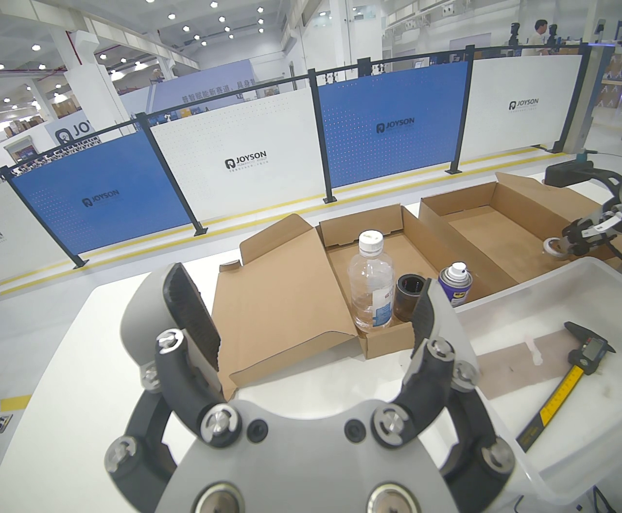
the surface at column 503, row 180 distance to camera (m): 0.57
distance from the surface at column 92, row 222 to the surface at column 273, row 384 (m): 2.99
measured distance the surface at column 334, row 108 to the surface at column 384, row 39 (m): 1.45
